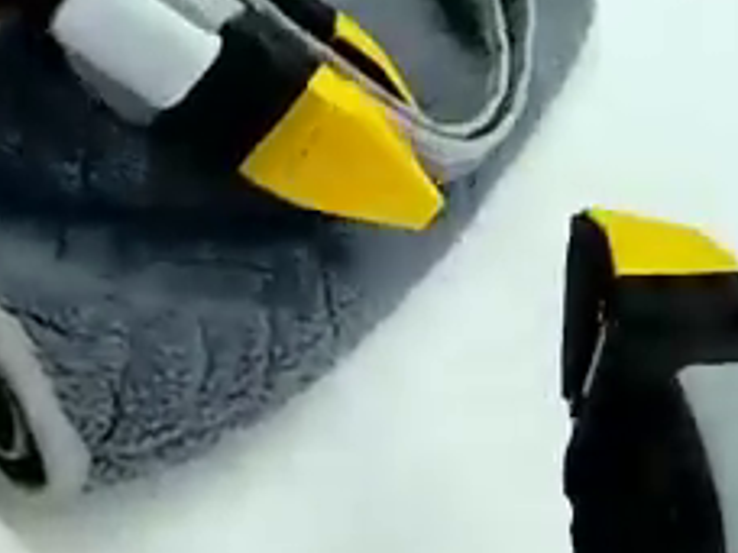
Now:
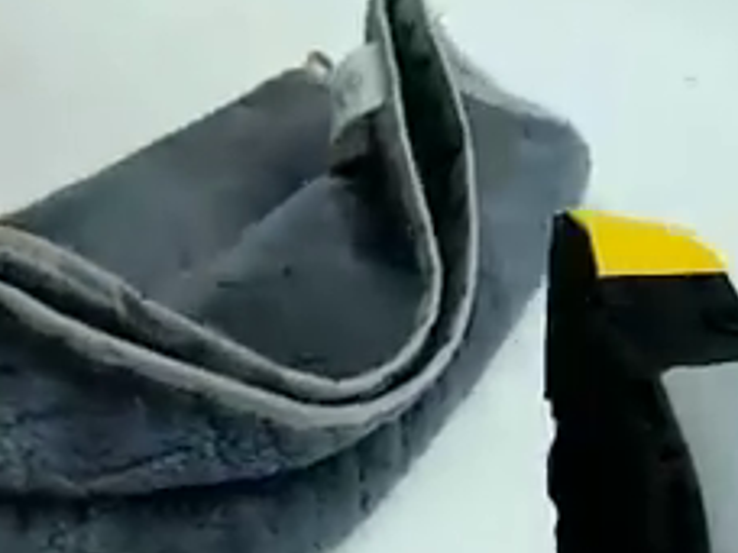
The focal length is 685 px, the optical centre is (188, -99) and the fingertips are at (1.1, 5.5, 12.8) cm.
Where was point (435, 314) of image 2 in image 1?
[504, 86]
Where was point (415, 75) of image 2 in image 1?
out of view
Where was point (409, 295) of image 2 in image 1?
[477, 67]
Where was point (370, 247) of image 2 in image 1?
[435, 22]
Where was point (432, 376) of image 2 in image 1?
[496, 140]
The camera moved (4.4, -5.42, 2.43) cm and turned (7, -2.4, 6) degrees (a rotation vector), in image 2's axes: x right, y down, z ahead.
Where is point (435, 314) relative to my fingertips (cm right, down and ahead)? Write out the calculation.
Match in image 1: (504, 86)
Lens distortion: too large to triangulate
Depth ≈ 16.4 cm
Right of the camera ≈ 7.2 cm
Down from the camera ≈ 12.1 cm
From the fingertips = (right, down, depth) - fingertips = (7.2, 12.1, 16.4) - (1.1, 5.5, 12.8) = (6.1, 6.6, 3.6) cm
Is that point where the fingertips would close? no
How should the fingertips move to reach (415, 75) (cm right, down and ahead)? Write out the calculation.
Match in image 1: out of view, so can't triangulate
Depth ≈ 24.0 cm
Right of the camera ≈ 8.5 cm
Down from the camera ≈ 6.5 cm
From the fingertips = (right, down, depth) - fingertips = (8.5, 6.5, 24.0) - (1.1, 5.5, 12.8) = (7.4, 1.0, 11.2) cm
Is that point where the fingertips would close? no
